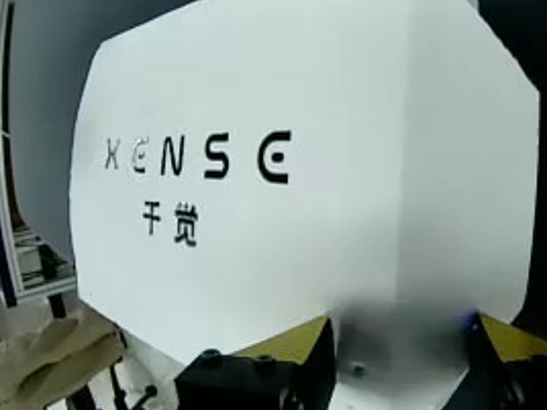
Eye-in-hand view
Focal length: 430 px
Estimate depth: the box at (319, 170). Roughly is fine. 11cm
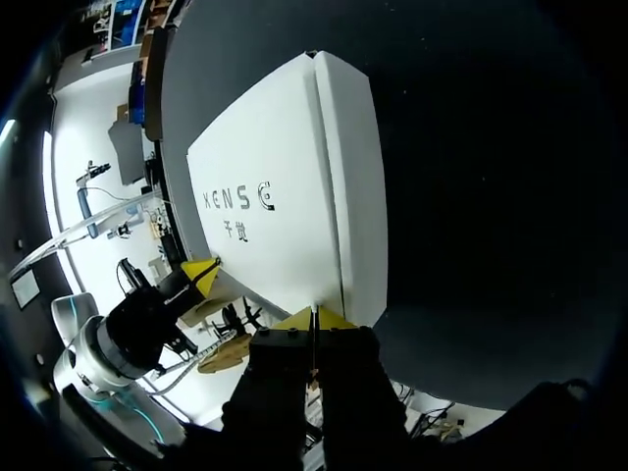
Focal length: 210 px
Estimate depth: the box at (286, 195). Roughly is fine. 9cm
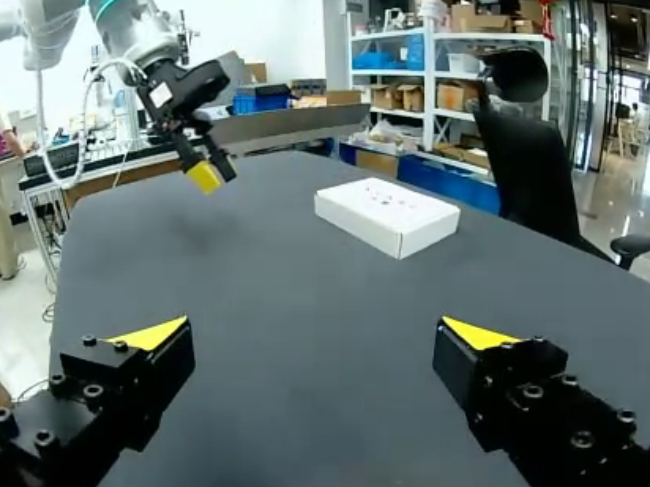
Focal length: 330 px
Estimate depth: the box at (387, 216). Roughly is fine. 47cm
